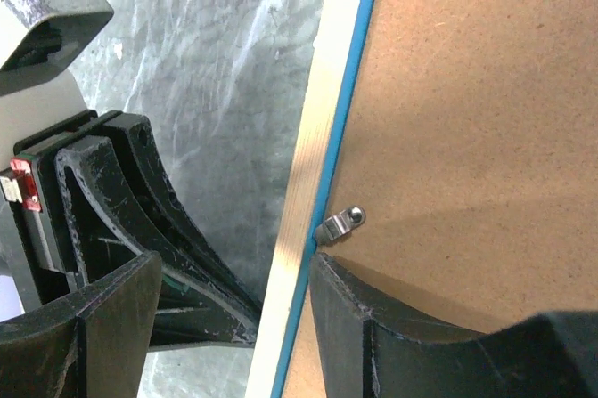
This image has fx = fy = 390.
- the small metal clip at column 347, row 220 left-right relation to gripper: Right.
